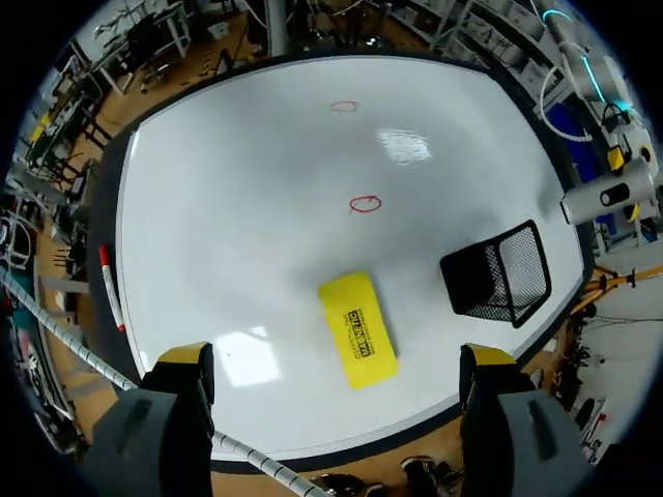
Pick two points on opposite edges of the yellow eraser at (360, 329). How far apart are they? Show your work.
True size ≈ 4.7 cm
Opposite edges: (334, 338), (383, 322)
Size in the image = √((383 − 334)² + (338 − 322)²) = 52 px
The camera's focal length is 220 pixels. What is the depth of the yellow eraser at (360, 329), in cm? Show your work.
Depth = focal length × true size / size in the image = 220 × 4.7 / 52 = 19.9 cm
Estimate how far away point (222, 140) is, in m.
0.24
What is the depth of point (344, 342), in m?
0.19
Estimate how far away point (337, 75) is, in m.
0.28
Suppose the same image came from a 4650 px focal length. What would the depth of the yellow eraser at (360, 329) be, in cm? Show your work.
Depth = focal length × true size / size in the image = 4650 × 4.7 / 52 = 420.3 cm
